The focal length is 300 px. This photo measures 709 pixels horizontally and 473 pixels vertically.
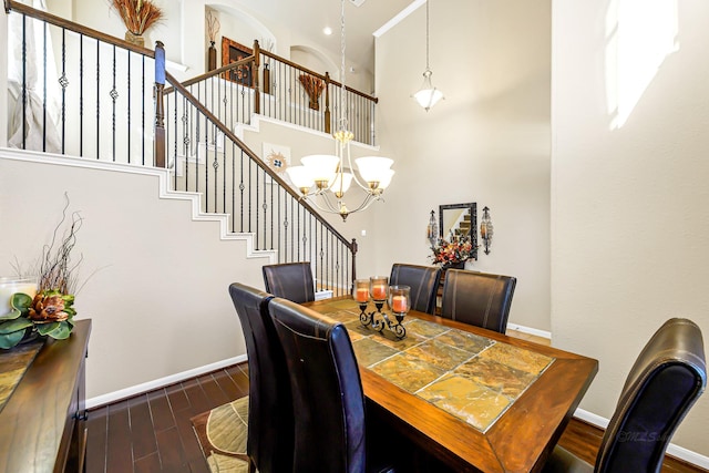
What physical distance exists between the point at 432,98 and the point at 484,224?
5.97 ft

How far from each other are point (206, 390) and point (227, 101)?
4132mm

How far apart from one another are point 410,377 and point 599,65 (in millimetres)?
2381

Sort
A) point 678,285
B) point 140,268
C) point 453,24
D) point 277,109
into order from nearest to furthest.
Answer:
point 678,285 < point 140,268 < point 453,24 < point 277,109

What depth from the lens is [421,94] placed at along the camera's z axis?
395 cm

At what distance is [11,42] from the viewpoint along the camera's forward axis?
2.28 meters

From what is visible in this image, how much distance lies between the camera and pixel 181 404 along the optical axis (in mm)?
2203

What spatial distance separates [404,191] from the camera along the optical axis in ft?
16.9

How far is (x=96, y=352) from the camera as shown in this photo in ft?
7.03

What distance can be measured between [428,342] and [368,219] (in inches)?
171

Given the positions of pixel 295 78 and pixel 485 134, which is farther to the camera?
pixel 295 78

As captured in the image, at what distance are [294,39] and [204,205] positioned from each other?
412cm

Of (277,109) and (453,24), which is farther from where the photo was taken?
(277,109)

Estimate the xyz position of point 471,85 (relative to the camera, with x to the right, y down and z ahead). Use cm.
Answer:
(166, -213, 421)

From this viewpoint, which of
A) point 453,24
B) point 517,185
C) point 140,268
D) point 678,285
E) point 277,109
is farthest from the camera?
point 277,109

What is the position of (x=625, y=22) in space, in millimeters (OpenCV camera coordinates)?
(1735, -1369, 1904)

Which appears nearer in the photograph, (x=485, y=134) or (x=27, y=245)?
(x=27, y=245)

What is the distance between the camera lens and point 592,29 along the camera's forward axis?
2.04 m

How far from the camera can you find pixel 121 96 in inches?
160

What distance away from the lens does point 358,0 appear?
4.87m

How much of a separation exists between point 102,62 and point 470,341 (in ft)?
18.1

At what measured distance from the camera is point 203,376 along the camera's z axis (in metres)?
2.61

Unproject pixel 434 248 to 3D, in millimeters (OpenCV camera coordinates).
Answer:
(1190, 181, 4406)
